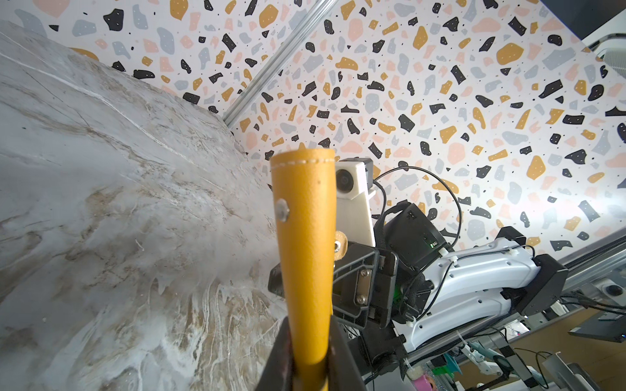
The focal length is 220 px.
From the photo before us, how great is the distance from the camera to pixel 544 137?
61.8cm

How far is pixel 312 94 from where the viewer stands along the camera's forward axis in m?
0.77

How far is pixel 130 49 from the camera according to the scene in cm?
48.6

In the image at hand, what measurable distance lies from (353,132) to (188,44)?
51.5 cm

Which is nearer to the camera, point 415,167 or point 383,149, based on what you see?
point 415,167

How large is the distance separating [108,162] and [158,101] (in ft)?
0.91

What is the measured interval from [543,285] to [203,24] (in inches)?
32.64

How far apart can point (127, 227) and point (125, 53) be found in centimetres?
42.5

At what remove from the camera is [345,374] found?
0.06 metres

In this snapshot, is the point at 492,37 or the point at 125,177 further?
the point at 492,37

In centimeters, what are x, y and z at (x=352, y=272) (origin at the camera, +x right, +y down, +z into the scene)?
(3.8, 5.5, 19.3)

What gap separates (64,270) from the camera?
0.22 meters

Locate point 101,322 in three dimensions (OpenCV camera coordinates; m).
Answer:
(-0.203, 0.106, 0.215)

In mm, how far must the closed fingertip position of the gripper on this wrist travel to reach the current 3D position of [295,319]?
28

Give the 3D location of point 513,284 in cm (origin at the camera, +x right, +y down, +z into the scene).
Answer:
(31.4, 11.3, 33.9)

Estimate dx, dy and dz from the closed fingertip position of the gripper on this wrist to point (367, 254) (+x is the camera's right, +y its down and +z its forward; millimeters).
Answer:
(51, -11, 95)

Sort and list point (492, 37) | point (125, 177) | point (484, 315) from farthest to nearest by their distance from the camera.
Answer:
point (492, 37) → point (484, 315) → point (125, 177)

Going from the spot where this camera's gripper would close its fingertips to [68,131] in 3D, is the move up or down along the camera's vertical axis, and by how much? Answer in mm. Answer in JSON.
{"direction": "up", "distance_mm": 147}

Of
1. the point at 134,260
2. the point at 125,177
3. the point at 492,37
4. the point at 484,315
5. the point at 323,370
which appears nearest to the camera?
the point at 323,370

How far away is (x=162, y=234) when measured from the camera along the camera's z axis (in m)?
0.33

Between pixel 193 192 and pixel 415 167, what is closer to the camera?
pixel 193 192

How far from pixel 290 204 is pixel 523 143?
0.86 m

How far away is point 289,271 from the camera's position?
2.72 inches

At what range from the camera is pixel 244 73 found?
0.74 metres

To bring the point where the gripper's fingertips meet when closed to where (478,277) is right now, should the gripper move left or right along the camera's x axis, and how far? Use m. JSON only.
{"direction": "right", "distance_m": 0.253}

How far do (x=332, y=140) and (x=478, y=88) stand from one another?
0.45m

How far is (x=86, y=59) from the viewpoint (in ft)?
1.39
